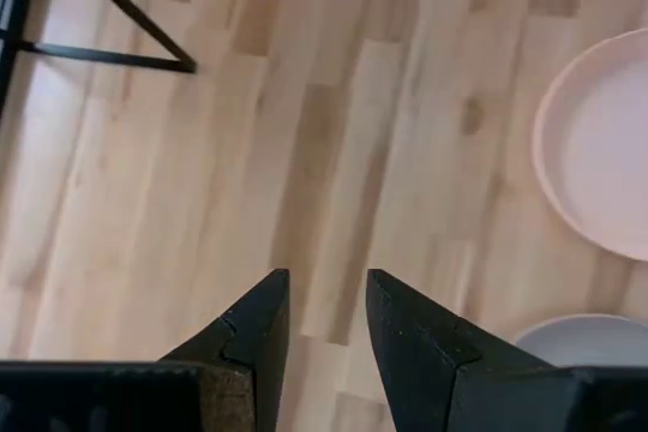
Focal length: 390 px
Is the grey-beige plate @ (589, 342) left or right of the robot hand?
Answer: My answer: right.
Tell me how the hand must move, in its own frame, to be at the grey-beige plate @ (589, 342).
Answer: Shift 228 mm to the right, 147 mm down and 166 mm forward.
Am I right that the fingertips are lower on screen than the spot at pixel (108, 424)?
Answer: Nope.
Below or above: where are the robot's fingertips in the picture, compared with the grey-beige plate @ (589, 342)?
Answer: The robot's fingertips appear above the grey-beige plate @ (589, 342) in the picture.
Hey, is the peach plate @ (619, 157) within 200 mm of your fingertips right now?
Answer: nope
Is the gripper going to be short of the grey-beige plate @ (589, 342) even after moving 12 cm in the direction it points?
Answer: yep
